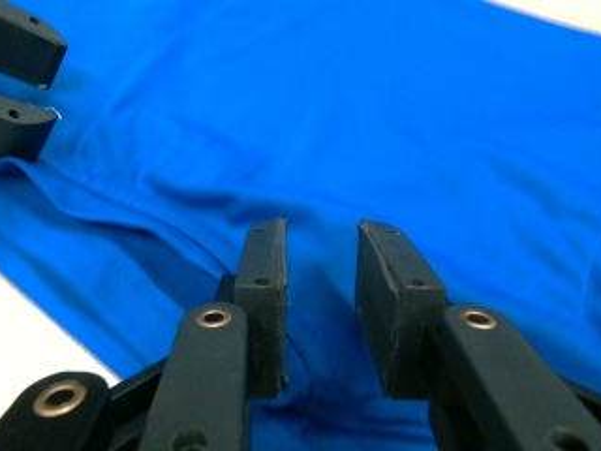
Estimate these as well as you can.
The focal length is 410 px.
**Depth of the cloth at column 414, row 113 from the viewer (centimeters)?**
16.4 cm

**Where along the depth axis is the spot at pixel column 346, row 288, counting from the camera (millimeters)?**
104 mm

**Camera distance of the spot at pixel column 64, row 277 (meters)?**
0.118 m

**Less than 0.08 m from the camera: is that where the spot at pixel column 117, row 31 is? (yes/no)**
no

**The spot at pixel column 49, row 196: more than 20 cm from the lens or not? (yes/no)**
no

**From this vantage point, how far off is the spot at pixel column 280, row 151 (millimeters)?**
150 mm

